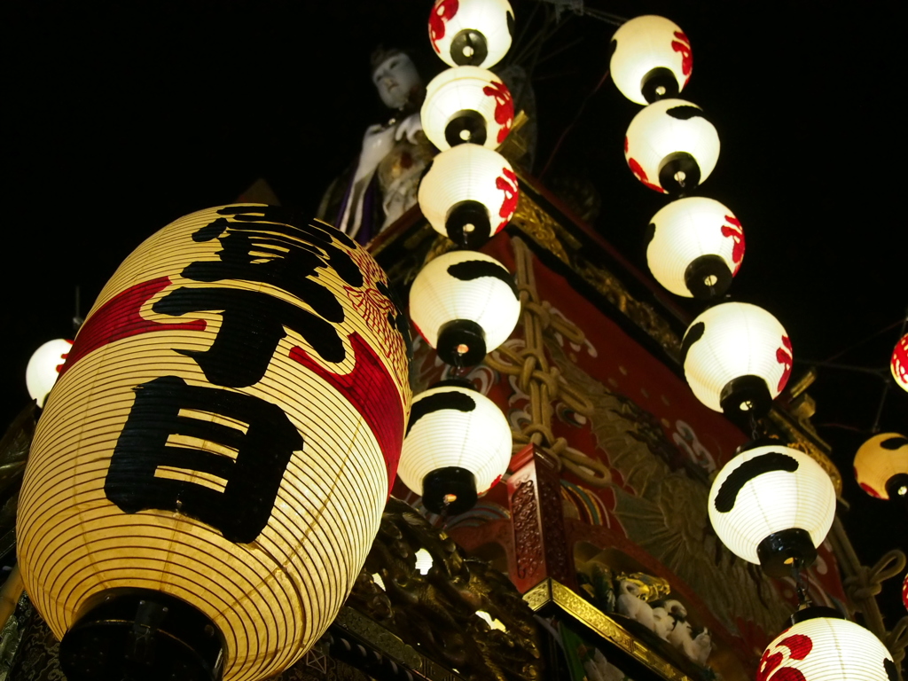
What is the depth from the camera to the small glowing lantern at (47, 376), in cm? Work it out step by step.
Edge pixels: (67, 339), (36, 405)
Actual size across the line of sight ≈ 32.4 cm
Apparent size = sqrt((67 - 36)^2 + (405 - 339)^2) = 73 px
Focal length ≈ 950 px
Depth = focal length * actual size / apparent size = 950 * 32.4 / 73 = 421.6 cm
